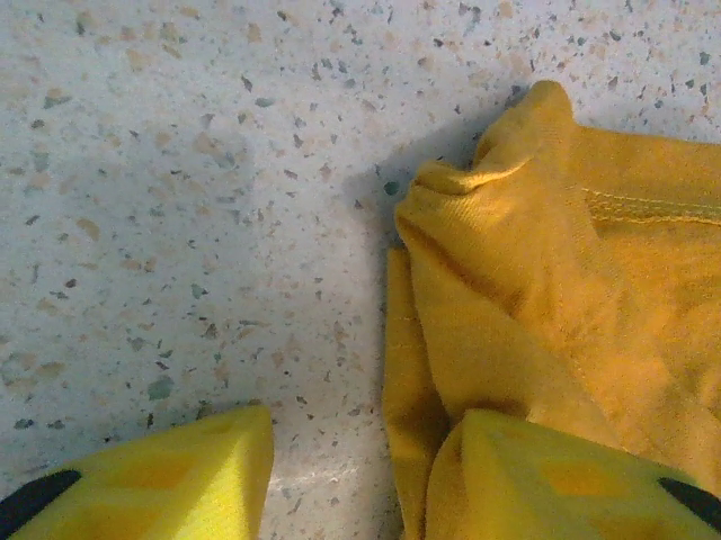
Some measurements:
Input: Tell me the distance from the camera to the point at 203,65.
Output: 7.9 cm
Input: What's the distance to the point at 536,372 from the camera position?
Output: 8.7 cm
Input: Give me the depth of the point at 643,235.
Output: 11.6 cm
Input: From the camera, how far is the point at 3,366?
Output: 7.4 cm
